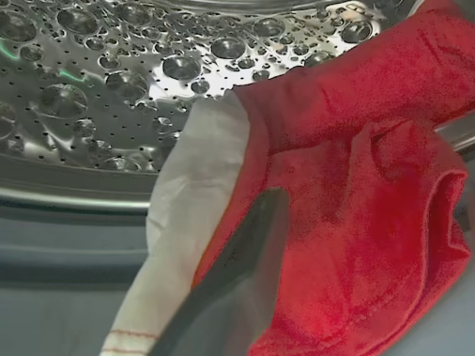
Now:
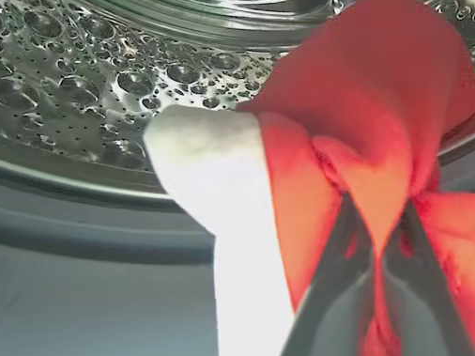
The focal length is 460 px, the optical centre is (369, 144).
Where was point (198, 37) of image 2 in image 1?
[238, 5]
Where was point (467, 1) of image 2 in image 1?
out of view
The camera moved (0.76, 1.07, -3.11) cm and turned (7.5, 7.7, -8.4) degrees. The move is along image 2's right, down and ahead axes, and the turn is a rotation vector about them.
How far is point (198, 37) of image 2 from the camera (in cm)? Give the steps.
Same point in image 1: (238, 5)
Lens distortion: small
With the camera's turn undone = (238, 5) rotated by (-7.5, -7.7, 8.4) degrees = (192, 42)
Parallax in x = 192 − 198 = -6 px, too small to triangulate
Depth by eye ≈ 40.3 cm
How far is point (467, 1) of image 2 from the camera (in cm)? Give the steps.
Same point in image 1: out of view, so can't triangulate
Depth by eye ≈ 37.4 cm
